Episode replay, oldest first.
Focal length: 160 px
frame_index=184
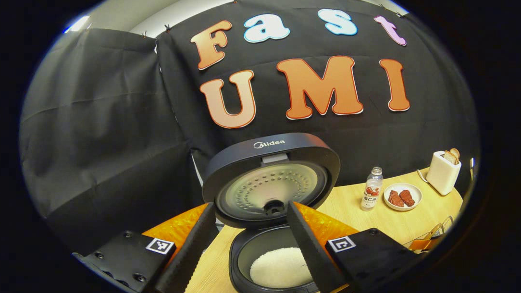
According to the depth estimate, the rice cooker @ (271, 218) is 31.6 cm from the camera.
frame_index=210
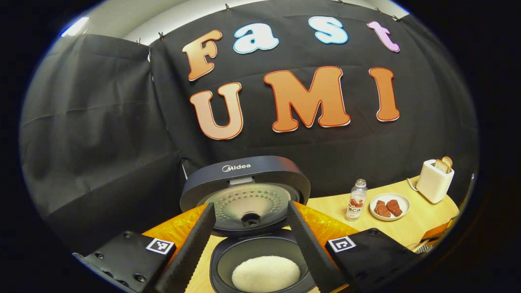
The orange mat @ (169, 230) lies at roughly 8.3 cm from the camera.
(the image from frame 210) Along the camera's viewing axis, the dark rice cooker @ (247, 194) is 25.1 cm out.
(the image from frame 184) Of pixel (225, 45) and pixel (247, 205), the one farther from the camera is pixel (225, 45).
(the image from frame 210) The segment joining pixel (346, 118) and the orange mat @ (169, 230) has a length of 72.0 cm.
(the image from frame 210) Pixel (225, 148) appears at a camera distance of 84.6 cm.
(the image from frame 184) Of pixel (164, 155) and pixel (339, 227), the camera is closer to pixel (339, 227).
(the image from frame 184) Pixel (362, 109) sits 56.3 cm from the camera.
